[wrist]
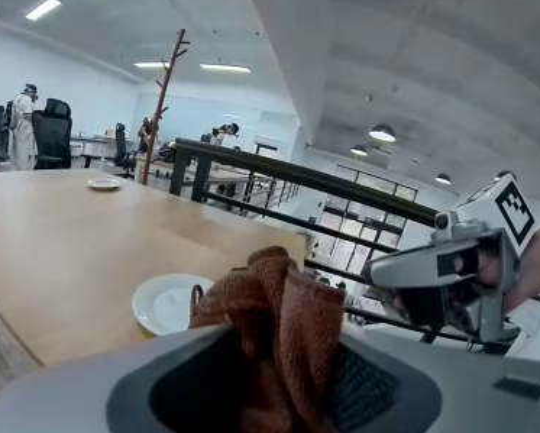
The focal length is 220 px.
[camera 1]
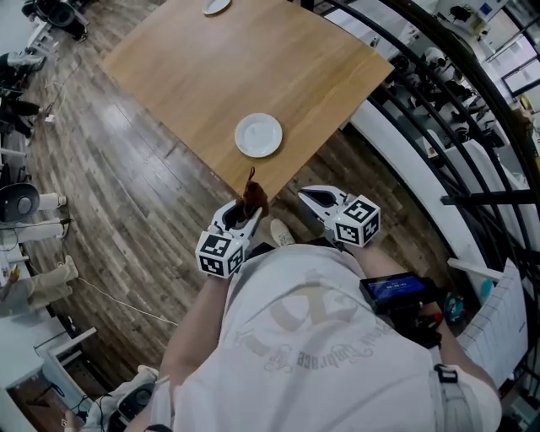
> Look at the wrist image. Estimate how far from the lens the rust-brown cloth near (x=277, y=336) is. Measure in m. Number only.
0.076
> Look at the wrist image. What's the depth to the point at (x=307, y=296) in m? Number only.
0.072
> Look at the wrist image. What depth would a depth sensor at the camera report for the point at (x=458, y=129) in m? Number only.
3.823
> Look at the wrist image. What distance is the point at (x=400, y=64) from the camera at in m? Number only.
2.878
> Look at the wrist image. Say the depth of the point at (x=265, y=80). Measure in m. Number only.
4.324
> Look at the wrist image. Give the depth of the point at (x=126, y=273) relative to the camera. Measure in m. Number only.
0.330
